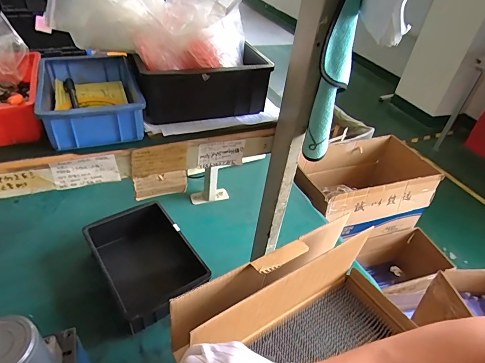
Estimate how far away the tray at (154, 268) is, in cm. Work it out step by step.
Edges: (114, 214), (165, 316)
Actual size ≈ 27.7 cm
Size in the image = √((165 − 114)² + (316 − 214)²) = 114 px
Focal length ≈ 330 px
Depth = focal length × actual size ÷ size in the image = 330 × 27.7 ÷ 114 = 80.2 cm
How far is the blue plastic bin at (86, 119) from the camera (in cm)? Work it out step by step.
Edges: (35, 103), (145, 103)
Actual size ≈ 16.5 cm
Size in the image = 145 − 35 = 110 px
Depth = focal length × actual size ÷ size in the image = 330 × 16.5 ÷ 110 = 49.5 cm
